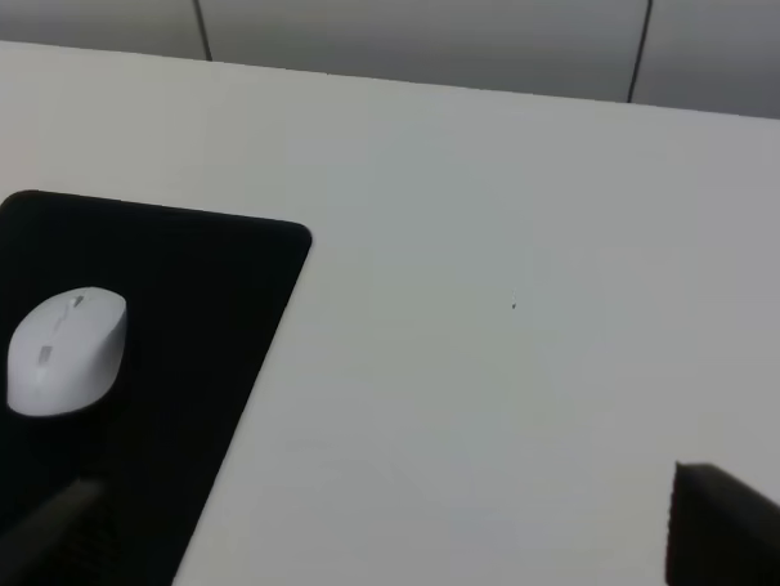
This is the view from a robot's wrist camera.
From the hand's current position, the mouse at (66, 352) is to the left.
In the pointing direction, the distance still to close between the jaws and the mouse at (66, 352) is 30.3 centimeters.
